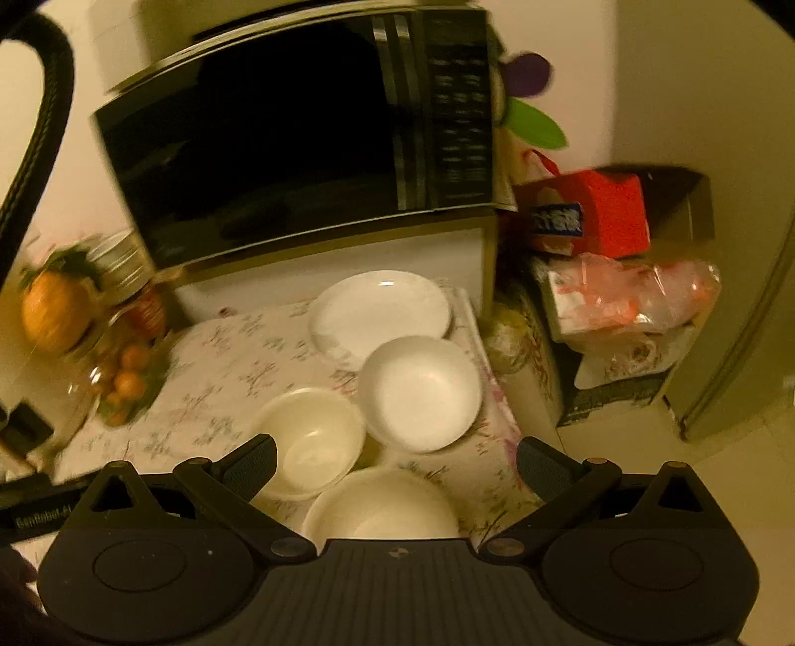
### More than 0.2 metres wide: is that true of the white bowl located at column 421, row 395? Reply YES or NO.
NO.

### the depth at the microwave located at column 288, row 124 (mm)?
297

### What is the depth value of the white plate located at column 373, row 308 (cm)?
47.0

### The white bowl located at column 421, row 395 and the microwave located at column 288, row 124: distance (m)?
0.298

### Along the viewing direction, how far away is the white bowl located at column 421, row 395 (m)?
0.352

